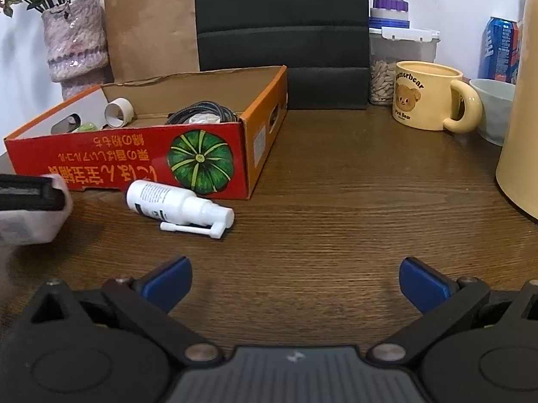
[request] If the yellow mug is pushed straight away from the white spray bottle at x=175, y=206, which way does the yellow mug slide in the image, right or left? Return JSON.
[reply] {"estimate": "right"}
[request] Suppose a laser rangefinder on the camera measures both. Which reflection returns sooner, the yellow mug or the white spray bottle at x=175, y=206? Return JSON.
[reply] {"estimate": "the white spray bottle"}
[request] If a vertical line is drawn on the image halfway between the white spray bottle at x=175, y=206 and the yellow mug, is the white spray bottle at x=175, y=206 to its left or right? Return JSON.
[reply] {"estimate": "left"}
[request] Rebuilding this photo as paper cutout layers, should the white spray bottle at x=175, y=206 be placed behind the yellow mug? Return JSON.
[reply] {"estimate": "no"}
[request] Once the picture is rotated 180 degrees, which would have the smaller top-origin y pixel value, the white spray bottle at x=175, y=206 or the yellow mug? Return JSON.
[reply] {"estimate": "the white spray bottle"}
